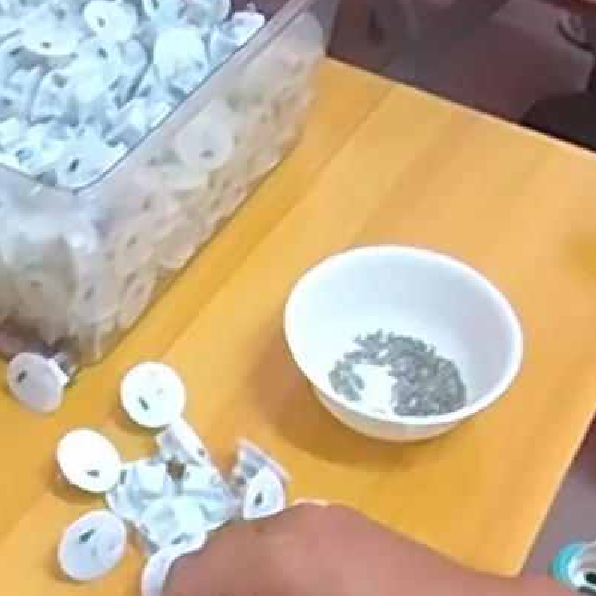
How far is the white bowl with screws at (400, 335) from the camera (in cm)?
55.6
